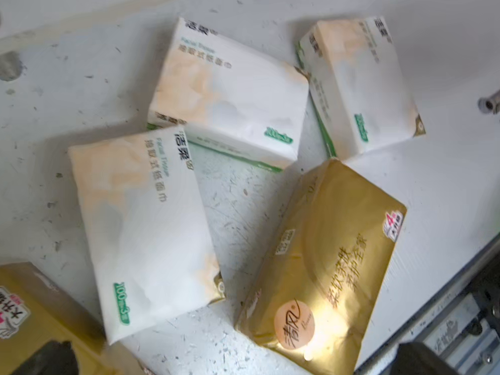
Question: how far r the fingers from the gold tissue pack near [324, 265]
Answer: 178 millimetres

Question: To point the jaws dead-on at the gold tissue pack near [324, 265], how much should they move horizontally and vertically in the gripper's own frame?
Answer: right 68 millimetres, then down 91 millimetres

